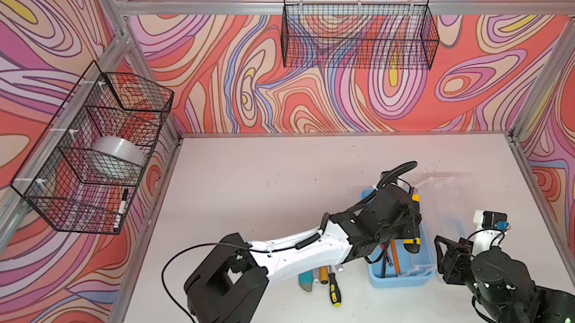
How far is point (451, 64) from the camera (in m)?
1.08
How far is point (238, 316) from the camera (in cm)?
47.8
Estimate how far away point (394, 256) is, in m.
0.94
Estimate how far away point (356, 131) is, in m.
1.28
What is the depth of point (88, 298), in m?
0.82
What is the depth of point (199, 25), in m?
0.98
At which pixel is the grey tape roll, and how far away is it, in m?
(118, 160), 0.712 m
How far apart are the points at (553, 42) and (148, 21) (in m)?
1.13
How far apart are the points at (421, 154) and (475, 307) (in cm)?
63.3
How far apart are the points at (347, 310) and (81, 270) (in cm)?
61.6
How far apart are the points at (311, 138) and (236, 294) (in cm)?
85.9
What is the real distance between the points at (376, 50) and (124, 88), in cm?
71.6
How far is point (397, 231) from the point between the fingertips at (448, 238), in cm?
10.2
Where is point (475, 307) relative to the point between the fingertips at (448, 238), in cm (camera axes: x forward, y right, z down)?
-11.0, 1.0, 9.6
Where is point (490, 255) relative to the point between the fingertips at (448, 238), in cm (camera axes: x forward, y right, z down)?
-18.8, 0.1, -1.3
